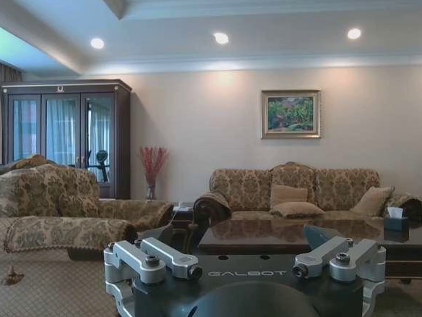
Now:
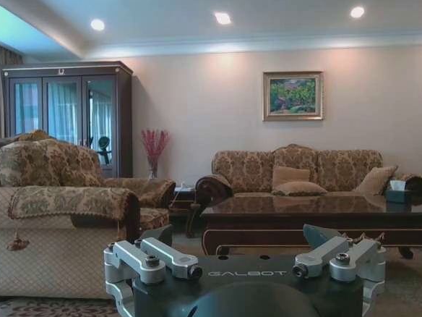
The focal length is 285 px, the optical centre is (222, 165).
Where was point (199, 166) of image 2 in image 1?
[197, 182]
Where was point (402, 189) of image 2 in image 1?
[400, 217]
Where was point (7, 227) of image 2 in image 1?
[2, 259]
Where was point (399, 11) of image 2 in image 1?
[394, 34]
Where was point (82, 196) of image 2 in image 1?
[80, 229]
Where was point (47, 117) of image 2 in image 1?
[45, 134]
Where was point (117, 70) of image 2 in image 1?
[116, 88]
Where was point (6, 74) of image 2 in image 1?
[5, 90]
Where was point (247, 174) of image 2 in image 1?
[245, 192]
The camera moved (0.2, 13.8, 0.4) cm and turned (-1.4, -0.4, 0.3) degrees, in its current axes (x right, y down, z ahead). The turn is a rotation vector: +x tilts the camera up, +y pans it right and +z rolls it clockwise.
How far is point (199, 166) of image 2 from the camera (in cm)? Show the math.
Same point in image 1: (197, 182)
Lens distortion: small
With the camera's turn undone = (197, 182) rotated by (1.4, 0.4, -0.3) degrees = (199, 175)
Shift in y = 175 − 166 = 9 px, too small to triangulate
Depth by eye ≈ 387.8 cm
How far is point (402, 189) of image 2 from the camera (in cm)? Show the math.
Same point in image 1: (400, 217)
Lens distortion: small
With the camera's turn undone = (400, 217) rotated by (1.4, 0.4, -0.3) degrees = (402, 209)
Shift in y = 209 − 189 = 20 px
Pixels from centre = 209 − 165 = 44 px
Depth = (focal length × move down − pixels from centre × move ahead) ÷ shift = (285 × 13.8 − 44 × 0.4) ÷ 20 = (3933 − 17.6) ÷ 20 = 3915.4 ÷ 20 = 195.8 cm
